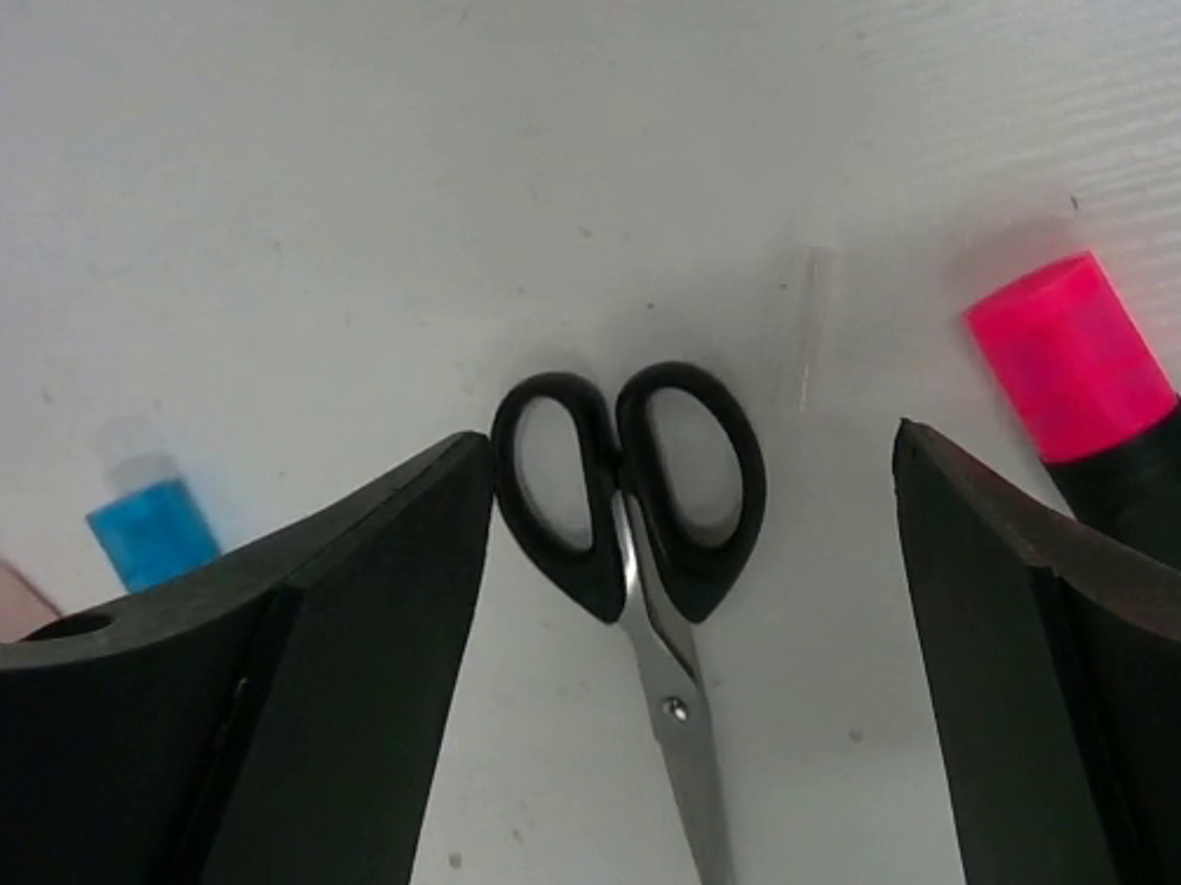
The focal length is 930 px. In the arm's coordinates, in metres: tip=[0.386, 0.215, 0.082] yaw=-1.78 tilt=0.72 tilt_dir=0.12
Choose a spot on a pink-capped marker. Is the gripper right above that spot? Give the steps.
Pink-capped marker: pixel (1104, 416)
Spot straight below the gripper: (770, 371)
Offset right in the image ~ 0.066 m
Offset up in the image ~ -0.001 m
Image right, in the arm's axes = (cos(yaw), sin(yaw)) = (cos(-1.78), sin(-1.78)) = (-0.208, -0.978)
Image up, in the arm's axes = (-sin(yaw), cos(yaw)) = (0.978, -0.208)
Move = offset right * image right + offset up * image up = 0.066 * (-0.208, -0.978) + (-0.001) * (0.978, -0.208) = (-0.015, -0.064) m
Target = tip + move = (0.386, 0.215) + (-0.015, -0.064) = (0.371, 0.151) m
Distance to move = sqrt((-0.015)**2 + (-0.064)**2) = 0.066 m
Lined up (within 0.02 m)? 0.066 >= 0.02, so no
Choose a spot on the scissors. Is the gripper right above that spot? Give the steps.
Scissors: pixel (644, 578)
Spot straight below the gripper: (770, 371)
Offset right in the image ~ -0.029 m
Offset up in the image ~ -0.050 m
Image right, in the arm's axes = (cos(yaw), sin(yaw)) = (cos(-1.78), sin(-1.78)) = (-0.208, -0.978)
Image up, in the arm's axes = (-sin(yaw), cos(yaw)) = (0.978, -0.208)
Move = offset right * image right + offset up * image up = -0.029 * (-0.208, -0.978) + (-0.050) * (0.978, -0.208) = (-0.043, 0.039) m
Target = tip + move = (0.386, 0.215) + (-0.043, 0.039) = (0.343, 0.254) m
Distance to move = sqrt((-0.043)**2 + 0.039**2) = 0.058 m
Lined up (within 0.02 m)? 0.058 >= 0.02, so no
